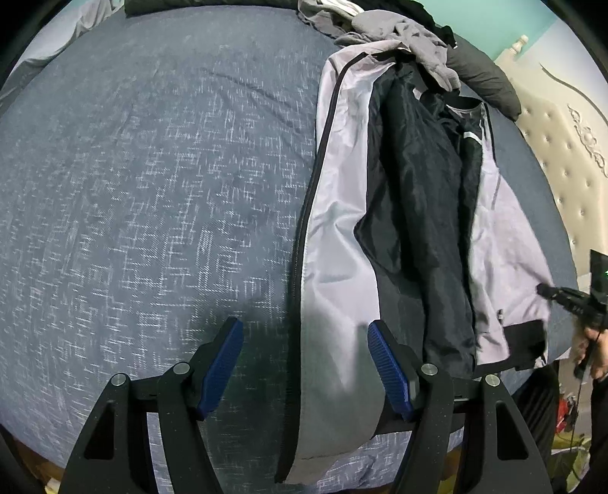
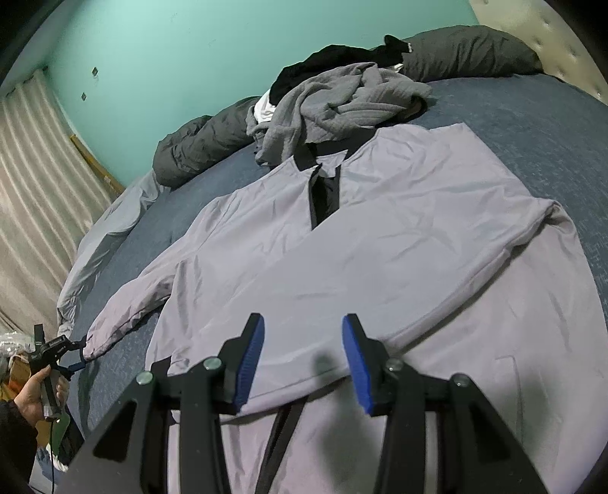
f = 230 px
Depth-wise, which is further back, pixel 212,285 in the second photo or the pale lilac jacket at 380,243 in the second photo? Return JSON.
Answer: {"estimate": "pixel 212,285 in the second photo"}
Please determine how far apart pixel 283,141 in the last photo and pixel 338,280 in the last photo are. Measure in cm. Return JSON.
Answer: {"estimate_cm": 35.7}
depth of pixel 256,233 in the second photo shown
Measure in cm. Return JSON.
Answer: {"estimate_cm": 32.9}
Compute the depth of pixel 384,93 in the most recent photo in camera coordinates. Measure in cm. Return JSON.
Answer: {"estimate_cm": 37.8}
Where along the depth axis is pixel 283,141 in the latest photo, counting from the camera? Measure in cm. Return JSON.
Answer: {"estimate_cm": 43.4}
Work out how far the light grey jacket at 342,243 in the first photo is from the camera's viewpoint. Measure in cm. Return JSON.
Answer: {"estimate_cm": 19.2}
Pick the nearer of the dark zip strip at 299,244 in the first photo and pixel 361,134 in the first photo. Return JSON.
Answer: {"estimate": "dark zip strip at 299,244 in the first photo"}
